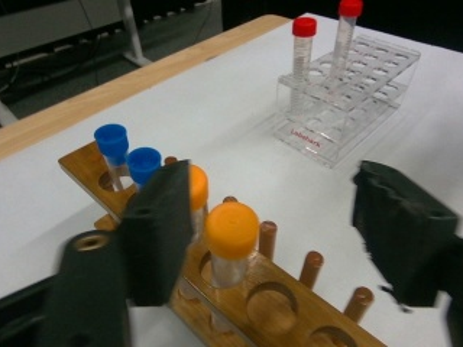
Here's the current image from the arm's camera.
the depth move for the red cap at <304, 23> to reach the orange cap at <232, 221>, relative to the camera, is closer
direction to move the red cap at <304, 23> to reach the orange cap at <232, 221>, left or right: left
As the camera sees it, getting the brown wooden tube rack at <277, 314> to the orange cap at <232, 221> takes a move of 0.019m to the left, 0.045m up and 0.022m back.
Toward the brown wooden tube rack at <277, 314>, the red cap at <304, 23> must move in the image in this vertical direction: down.
